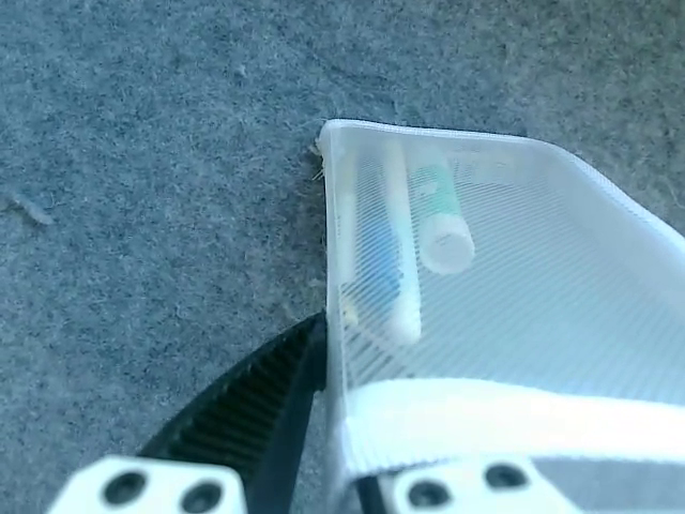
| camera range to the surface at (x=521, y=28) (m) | 0.277 |
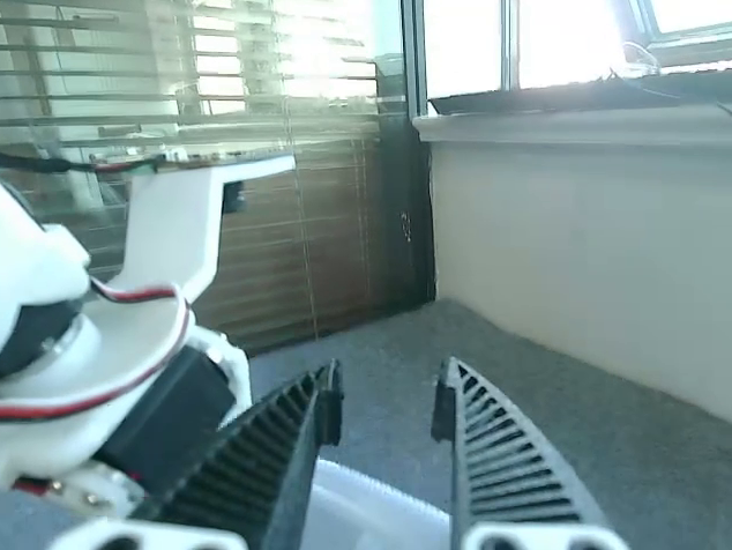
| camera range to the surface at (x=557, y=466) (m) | 0.089 |
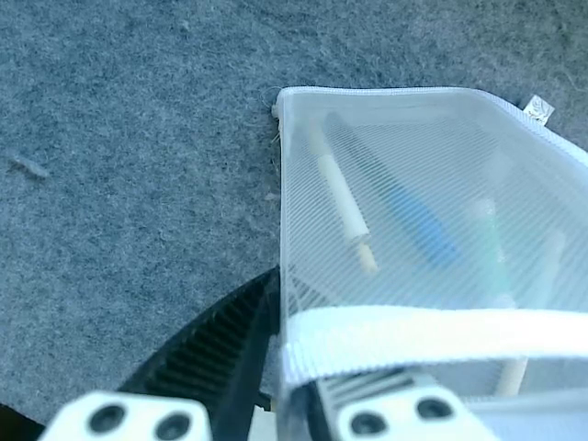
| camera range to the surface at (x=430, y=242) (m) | 0.245 |
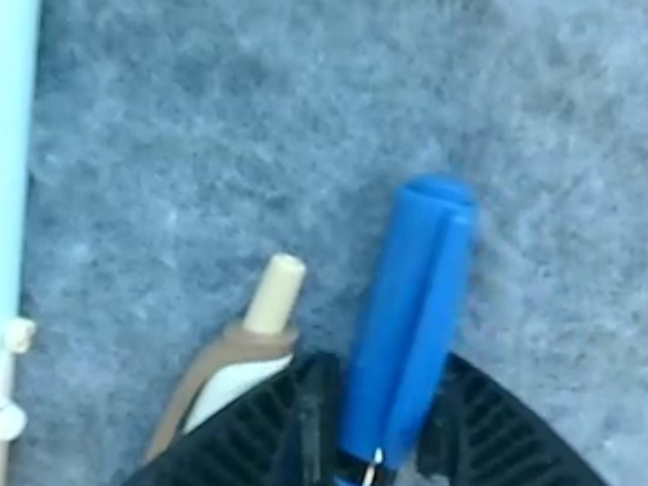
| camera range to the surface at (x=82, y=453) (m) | 0.130 |
